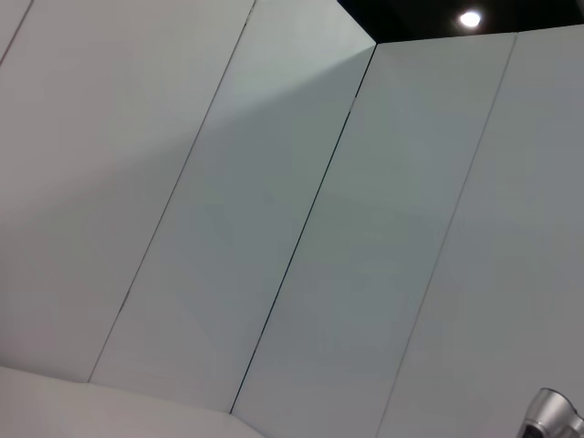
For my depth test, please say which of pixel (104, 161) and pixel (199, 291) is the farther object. Pixel (199, 291) is the farther one.
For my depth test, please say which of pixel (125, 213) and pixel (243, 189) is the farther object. Pixel (243, 189) is the farther one.
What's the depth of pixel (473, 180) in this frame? The depth is 119.0 cm.
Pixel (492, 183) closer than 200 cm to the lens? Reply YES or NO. YES.
